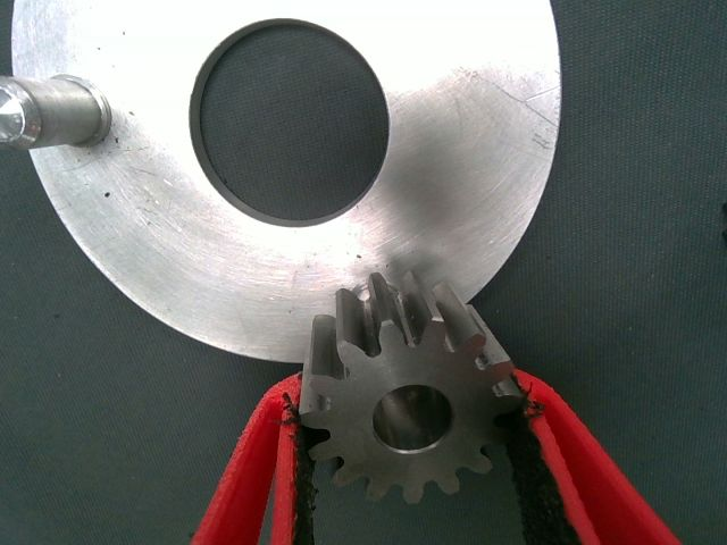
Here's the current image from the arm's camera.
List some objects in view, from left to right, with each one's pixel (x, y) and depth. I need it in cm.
1. metal peg: [60, 109], 9.3 cm
2. round metal plate: [471, 90], 10.8 cm

